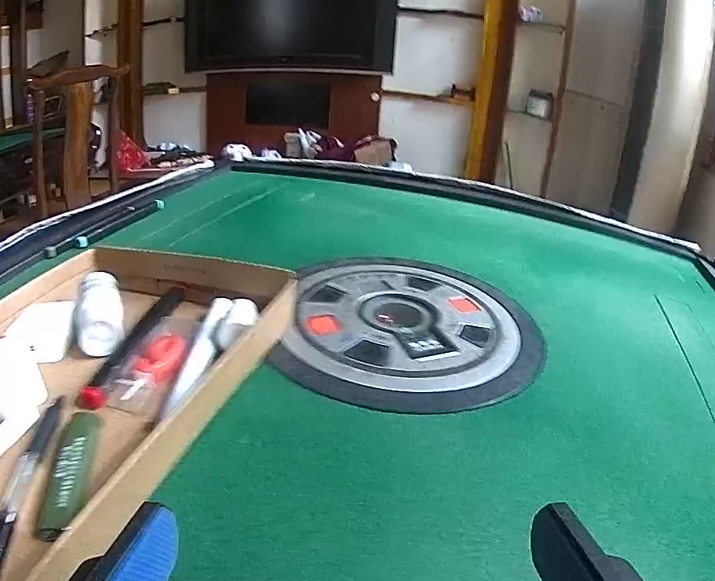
1. How much distance lies between the point at (x=407, y=162) and the point at (x=560, y=225), point to point?
Options: 3.67 m | 1.96 m
1.96 m
2. How much distance separates the camera from the point at (x=284, y=88)?
Options: 2.54 m | 1.47 m
2.54 m
3. Checking: how far is the point at (x=403, y=429) from my camera right now?
Options: 0.13 m | 0.06 m | 0.26 m
0.26 m
